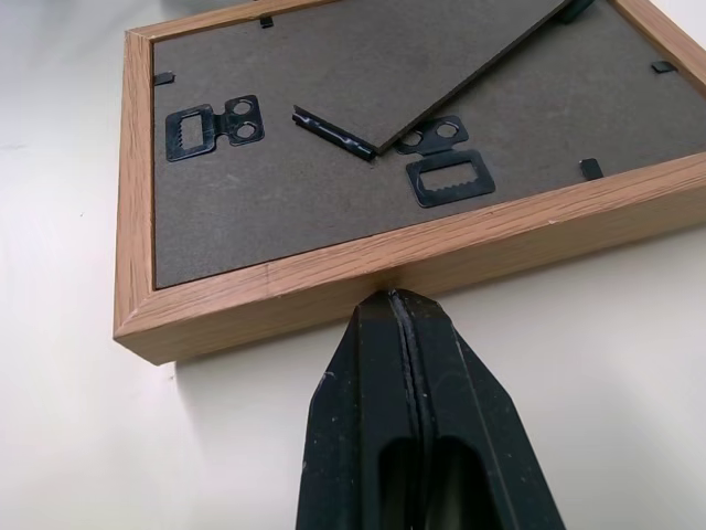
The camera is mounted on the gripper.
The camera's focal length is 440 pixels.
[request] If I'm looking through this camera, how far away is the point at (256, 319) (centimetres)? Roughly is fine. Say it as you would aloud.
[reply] nine centimetres
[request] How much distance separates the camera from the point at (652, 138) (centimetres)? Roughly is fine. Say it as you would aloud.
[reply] ten centimetres
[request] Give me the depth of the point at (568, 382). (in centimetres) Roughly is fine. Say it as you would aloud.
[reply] ten centimetres
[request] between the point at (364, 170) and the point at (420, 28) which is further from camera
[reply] the point at (420, 28)
